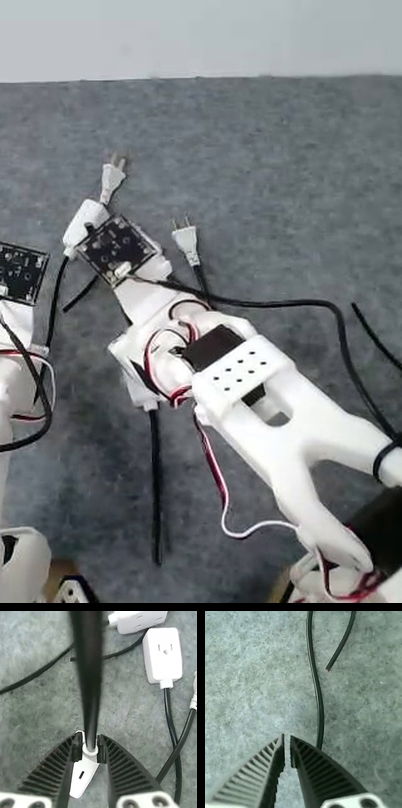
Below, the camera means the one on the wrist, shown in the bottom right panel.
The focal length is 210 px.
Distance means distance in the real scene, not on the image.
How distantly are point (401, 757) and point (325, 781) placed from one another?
0.07 meters

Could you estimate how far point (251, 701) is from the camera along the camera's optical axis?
15.6cm

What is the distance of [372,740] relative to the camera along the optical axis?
139 mm

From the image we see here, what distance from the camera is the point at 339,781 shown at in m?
0.09

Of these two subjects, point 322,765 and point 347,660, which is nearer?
point 322,765

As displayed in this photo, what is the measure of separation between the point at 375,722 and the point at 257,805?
0.10m

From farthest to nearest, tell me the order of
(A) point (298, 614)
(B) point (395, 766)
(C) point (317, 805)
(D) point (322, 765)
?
(A) point (298, 614) > (B) point (395, 766) > (D) point (322, 765) > (C) point (317, 805)

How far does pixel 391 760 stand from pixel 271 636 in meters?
0.12

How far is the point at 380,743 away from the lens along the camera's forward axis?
138 mm

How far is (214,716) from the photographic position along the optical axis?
159 mm

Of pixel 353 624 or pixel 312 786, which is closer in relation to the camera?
pixel 312 786

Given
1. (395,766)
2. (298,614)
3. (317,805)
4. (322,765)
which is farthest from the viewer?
(298,614)

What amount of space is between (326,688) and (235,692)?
0.07 m

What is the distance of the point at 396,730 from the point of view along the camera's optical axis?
5.41 inches

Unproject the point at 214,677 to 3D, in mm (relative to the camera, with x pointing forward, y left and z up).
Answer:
(163, 69, 25)

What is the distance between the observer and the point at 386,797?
0.13 m

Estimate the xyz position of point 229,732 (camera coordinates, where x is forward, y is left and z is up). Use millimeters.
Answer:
(156, 54, -17)

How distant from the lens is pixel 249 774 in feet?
0.30

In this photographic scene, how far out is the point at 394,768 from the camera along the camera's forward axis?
135 mm

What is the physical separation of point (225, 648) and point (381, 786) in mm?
150

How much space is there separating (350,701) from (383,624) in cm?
5.9

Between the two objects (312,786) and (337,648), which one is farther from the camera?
(337,648)

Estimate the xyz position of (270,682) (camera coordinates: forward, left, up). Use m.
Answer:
(0.155, 0.024, 0.020)
